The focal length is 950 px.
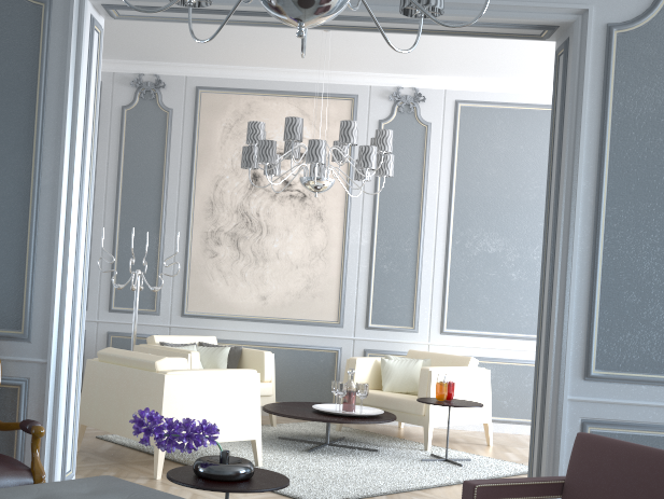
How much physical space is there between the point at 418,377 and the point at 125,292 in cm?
243

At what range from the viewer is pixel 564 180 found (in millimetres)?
3974

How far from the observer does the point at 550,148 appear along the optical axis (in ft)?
13.8

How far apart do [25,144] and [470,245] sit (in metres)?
4.37

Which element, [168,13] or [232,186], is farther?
[232,186]

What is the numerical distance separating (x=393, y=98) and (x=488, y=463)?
3033 millimetres

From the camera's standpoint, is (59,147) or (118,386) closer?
(59,147)

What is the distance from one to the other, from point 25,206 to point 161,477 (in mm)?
1717

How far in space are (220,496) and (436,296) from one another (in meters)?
3.39

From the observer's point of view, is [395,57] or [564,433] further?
[395,57]

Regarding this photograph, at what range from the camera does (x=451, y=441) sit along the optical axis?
6.91 metres

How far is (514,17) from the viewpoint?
400cm

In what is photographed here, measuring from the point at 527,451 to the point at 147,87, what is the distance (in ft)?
13.2

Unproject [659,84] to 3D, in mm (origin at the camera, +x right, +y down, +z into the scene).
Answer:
(1314, -661, 3974)

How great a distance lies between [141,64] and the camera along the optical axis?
7.58 meters

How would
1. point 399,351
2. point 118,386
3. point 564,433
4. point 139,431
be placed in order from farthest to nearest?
point 399,351 → point 118,386 → point 564,433 → point 139,431

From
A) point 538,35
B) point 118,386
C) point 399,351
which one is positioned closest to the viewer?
point 538,35

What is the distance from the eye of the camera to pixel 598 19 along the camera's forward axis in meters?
3.98

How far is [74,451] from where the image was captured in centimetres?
413

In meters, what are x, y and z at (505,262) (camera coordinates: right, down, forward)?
(1.35, 0.10, 7.59)

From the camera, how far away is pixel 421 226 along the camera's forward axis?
758 centimetres

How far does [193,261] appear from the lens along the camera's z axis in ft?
24.8

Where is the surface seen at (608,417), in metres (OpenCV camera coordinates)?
(1.11, 0.68, 3.92)
